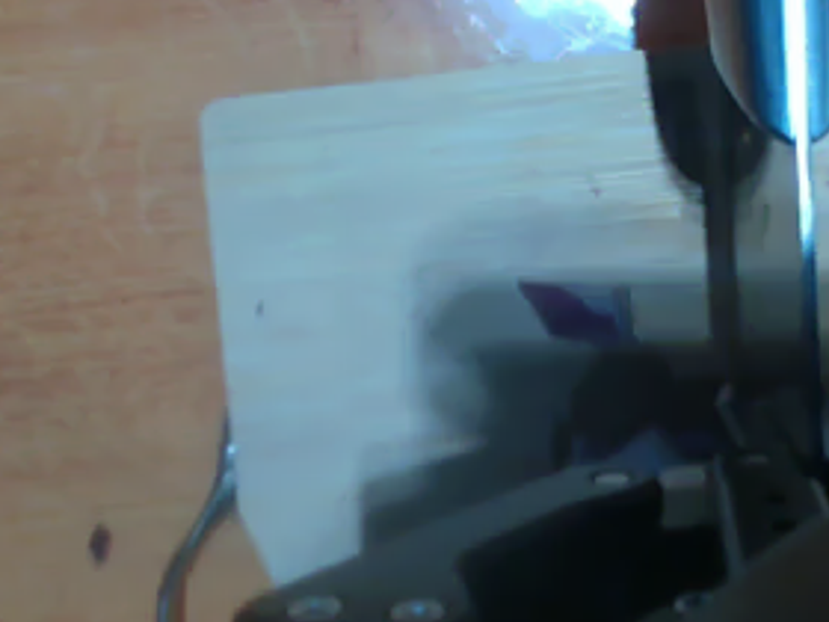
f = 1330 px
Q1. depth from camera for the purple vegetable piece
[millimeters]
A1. 265

